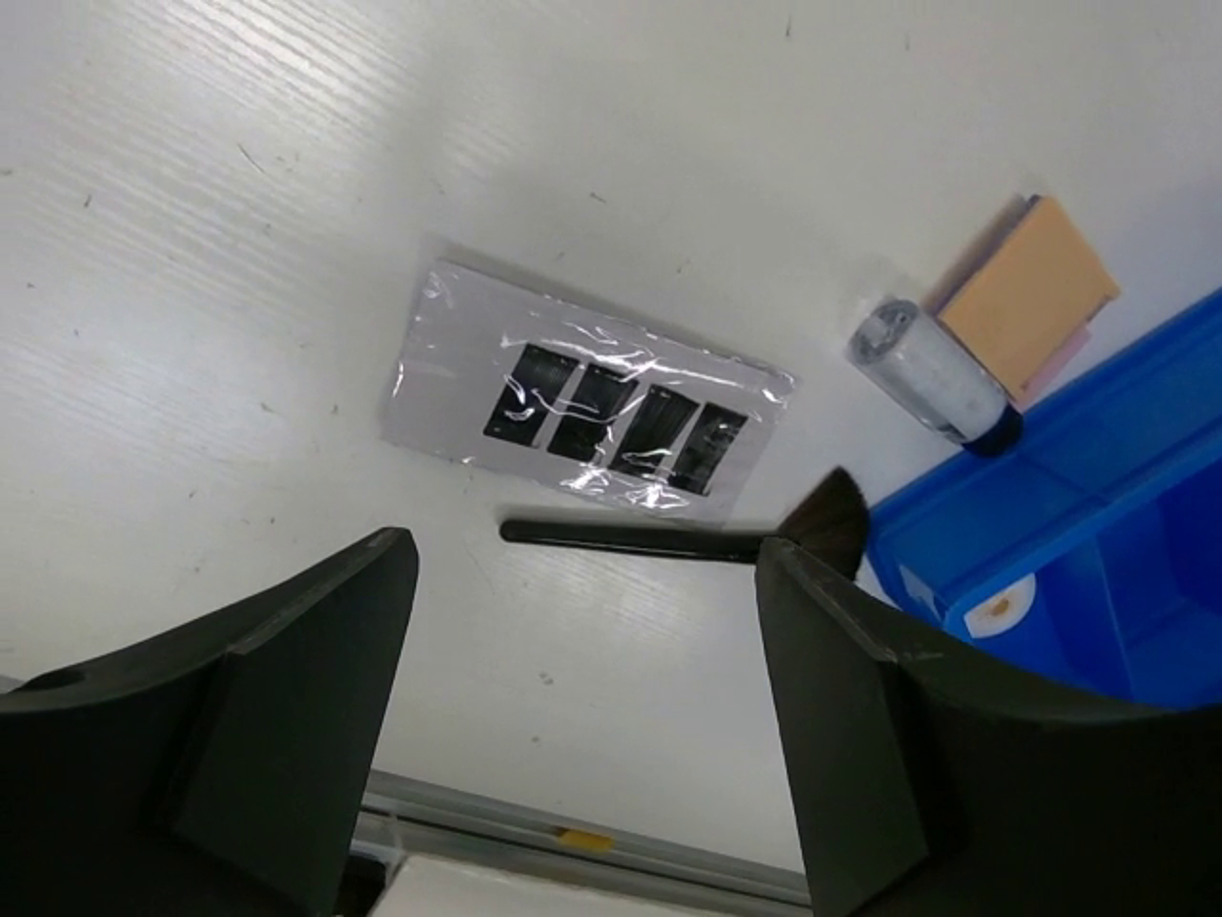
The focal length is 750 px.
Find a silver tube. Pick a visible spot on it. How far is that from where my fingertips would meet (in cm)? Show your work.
Where the fingertips would meet: pixel (580, 549), depth ≈ 14.9 cm
Silver tube: pixel (930, 369), depth ≈ 32.4 cm
Forward = object depth − fingertip depth = 32.4 − 14.9 = 17.5 cm
Right of the fingertips ≈ 14.5 cm
Down from the fingertips ≈ -5.8 cm
Straight-line distance = √(forward² + right² + down²) = √(17.5² + 14.5² + (-5.8)²) = 23.5 cm
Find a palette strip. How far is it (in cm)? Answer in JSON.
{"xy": [583, 409], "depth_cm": 32.6}
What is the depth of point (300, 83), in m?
0.255
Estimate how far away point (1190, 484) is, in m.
0.400
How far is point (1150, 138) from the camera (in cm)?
33.9
